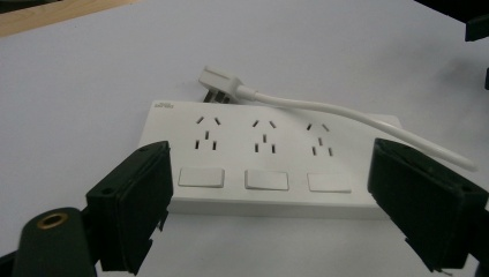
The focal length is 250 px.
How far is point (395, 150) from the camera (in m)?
0.084
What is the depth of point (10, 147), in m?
0.196
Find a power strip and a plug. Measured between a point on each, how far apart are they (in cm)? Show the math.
Power strip: pixel (269, 162), depth ≈ 18.0 cm
Plug: pixel (222, 82), depth ≈ 21.2 cm
Offset in the image plane ≈ 7.4 cm
Depth offset = 21.2 - 18.0 = 3.2 cm
Straight-line distance = √(offset in the image plane² + depth offset²) = √(7.4² + 3.2²) = 8.1 cm
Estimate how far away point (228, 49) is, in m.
0.297
